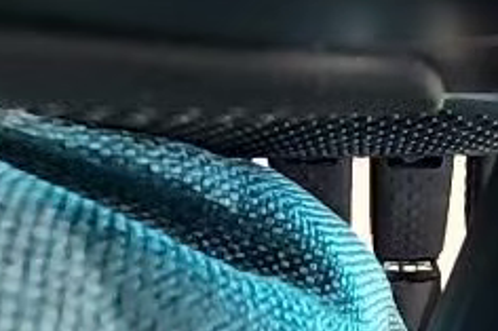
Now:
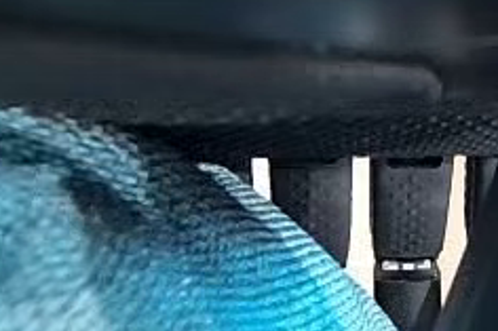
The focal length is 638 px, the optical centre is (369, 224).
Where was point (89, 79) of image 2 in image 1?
on the gripper
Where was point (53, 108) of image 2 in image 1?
on the gripper
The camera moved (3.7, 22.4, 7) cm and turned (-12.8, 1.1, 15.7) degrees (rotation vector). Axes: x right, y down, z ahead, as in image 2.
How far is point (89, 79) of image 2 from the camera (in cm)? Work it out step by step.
Same point in image 1: it moves with the camera, so can't triangulate
Depth ≈ 5.8 cm
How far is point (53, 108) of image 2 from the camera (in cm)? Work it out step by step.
Same point in image 1: it moves with the camera, so can't triangulate
Depth ≈ 6.3 cm
